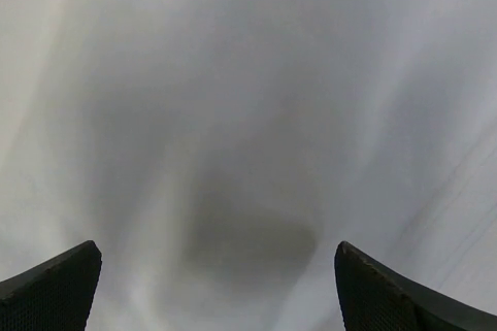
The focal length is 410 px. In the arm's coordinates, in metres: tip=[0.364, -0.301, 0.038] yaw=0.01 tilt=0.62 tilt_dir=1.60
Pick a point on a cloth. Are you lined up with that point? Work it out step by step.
Cloth: at (218, 116)
Spot straight below the gripper: (217, 231)
Gap right in the picture ≈ 0.000 m
Gap up in the picture ≈ 0.046 m
Picture right, in the arm's axes = (cos(yaw), sin(yaw)) = (cos(0.01), sin(0.01)) = (1.000, 0.010)
Picture up, in the arm's axes = (-sin(yaw), cos(yaw)) = (-0.010, 1.000)
Move = gap right × picture right + gap up × picture up = 0.000 × (1.000, 0.010) + 0.046 × (-0.010, 1.000) = (0.000, 0.046) m
New position = tip + move = (0.364, -0.301) + (0.000, 0.046) = (0.364, -0.255) m
Distance to move = √(0.000² + 0.046²) = 0.046 m
Lined up (within 0.02 m)? 0.046 ≥ 0.02, so no
